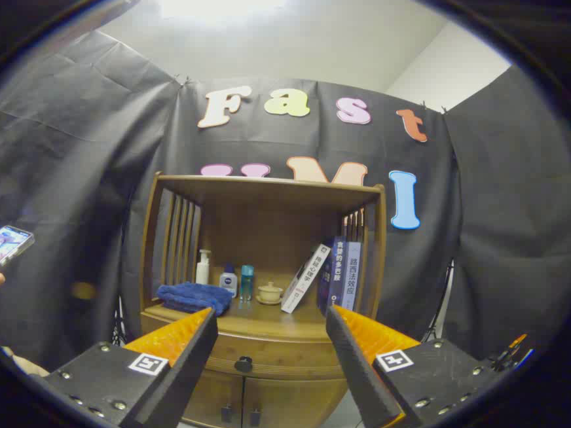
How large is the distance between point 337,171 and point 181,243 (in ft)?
2.314

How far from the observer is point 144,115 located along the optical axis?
2.503 ft

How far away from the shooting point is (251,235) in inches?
30.90

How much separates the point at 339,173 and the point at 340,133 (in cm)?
26.3

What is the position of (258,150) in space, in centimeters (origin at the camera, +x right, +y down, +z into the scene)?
(-11.8, -32.5, 91.4)

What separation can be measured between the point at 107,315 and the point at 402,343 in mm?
1044

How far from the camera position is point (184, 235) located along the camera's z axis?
636 millimetres

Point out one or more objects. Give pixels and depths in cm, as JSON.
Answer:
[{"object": "shut drawer", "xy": [268, 357], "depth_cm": 36.8}]

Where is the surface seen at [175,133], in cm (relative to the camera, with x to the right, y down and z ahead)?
(-53.7, -46.9, 89.3)

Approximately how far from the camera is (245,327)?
1.392 ft

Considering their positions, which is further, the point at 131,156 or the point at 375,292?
the point at 131,156

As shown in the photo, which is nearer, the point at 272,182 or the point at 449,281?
the point at 272,182

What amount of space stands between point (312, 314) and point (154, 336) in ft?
1.873

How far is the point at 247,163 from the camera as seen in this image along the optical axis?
90.0cm

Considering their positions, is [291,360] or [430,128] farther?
[430,128]

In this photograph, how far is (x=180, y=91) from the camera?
3.174ft

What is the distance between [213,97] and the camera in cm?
98.7

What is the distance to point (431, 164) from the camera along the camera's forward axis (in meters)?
0.933
